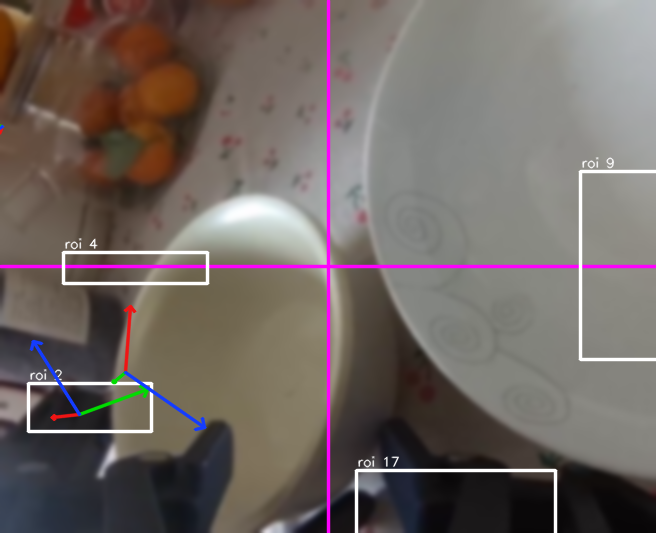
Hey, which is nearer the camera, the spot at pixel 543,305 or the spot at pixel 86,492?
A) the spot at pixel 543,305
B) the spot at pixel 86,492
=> B
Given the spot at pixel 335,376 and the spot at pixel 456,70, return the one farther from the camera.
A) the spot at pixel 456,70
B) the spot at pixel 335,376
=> A
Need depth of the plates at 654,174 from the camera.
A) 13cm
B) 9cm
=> A
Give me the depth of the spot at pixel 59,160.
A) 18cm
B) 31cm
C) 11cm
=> B
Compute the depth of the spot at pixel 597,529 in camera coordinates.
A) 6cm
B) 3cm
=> A
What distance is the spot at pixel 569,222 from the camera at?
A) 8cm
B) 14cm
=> B
